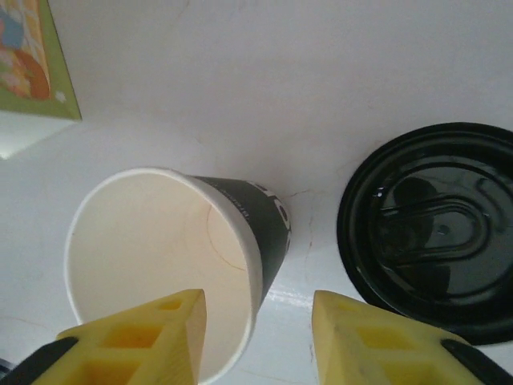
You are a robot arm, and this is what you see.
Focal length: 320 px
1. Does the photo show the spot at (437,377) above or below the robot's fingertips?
below
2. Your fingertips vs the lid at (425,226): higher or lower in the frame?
lower
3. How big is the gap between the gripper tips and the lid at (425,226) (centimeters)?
9.9 centimeters
